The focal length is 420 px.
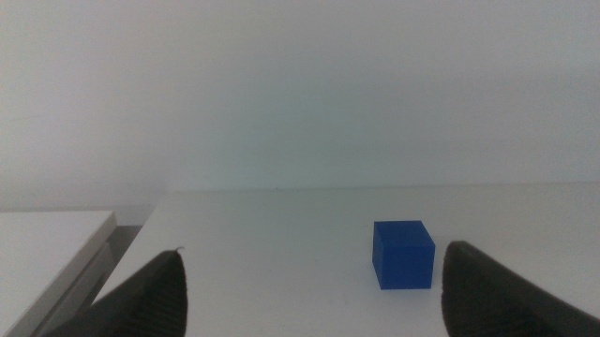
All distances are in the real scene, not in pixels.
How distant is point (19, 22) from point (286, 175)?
1.372 feet

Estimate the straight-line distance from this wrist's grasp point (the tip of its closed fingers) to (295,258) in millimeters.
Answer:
373

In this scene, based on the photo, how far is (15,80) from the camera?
59.6 cm

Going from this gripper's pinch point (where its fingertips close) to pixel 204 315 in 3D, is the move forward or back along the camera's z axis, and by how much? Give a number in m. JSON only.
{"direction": "forward", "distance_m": 0.284}

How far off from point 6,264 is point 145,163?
223mm

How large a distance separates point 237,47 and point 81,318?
1.756 ft

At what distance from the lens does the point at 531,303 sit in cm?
8.2

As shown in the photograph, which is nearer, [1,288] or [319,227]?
[1,288]

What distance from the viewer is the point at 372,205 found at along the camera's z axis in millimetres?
601

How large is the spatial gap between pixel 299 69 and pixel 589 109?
420 mm

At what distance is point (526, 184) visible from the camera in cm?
64.8

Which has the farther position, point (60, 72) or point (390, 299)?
point (60, 72)

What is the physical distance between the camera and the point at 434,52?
58.2cm

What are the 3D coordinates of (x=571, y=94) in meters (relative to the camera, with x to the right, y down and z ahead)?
(0.385, -0.106, 0.603)

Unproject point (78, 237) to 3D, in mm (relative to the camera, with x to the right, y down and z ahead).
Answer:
(-279, 87, 539)

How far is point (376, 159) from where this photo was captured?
0.64 meters

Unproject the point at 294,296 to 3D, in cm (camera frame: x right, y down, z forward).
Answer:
(-0.5, 12.8, 42.5)

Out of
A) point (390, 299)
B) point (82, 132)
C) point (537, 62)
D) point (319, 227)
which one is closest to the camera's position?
point (390, 299)

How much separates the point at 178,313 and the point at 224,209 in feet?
1.62

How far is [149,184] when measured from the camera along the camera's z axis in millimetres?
658

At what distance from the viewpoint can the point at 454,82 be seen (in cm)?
59.8

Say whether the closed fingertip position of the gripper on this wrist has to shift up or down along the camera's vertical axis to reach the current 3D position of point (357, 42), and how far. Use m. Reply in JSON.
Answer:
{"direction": "up", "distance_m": 0.203}

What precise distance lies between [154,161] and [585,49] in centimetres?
63.1

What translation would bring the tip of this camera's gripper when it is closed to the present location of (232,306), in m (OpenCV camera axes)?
(-0.070, 0.103, 0.294)

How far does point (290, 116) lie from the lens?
2.021 feet

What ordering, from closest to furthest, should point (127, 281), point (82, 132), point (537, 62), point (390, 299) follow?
point (127, 281) < point (390, 299) < point (537, 62) < point (82, 132)

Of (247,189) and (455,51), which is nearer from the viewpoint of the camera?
(455,51)
